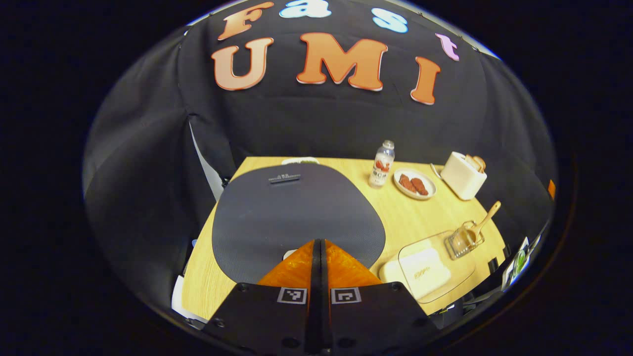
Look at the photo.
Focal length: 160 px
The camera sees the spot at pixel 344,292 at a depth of 60 millimeters.
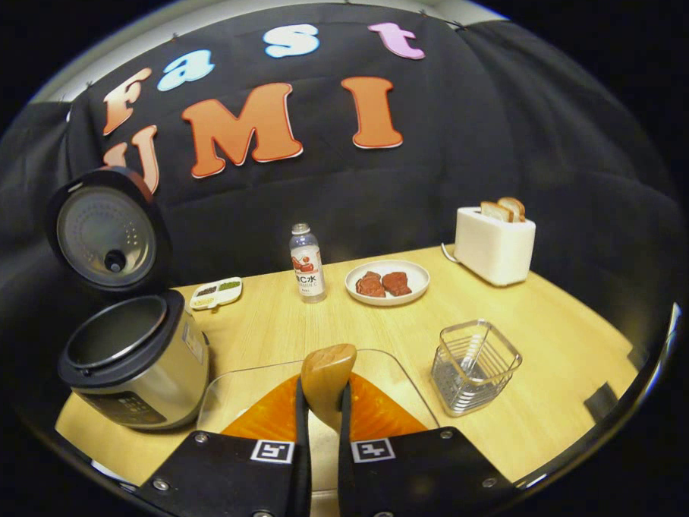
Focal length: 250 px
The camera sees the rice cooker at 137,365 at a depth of 162 millimeters.
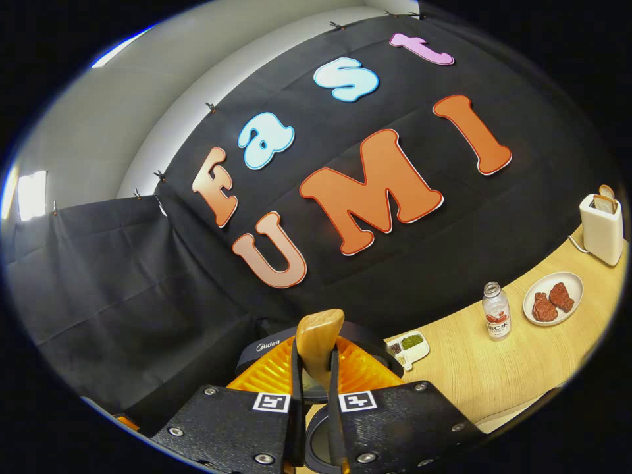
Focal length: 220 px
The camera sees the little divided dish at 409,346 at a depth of 551 millimeters.
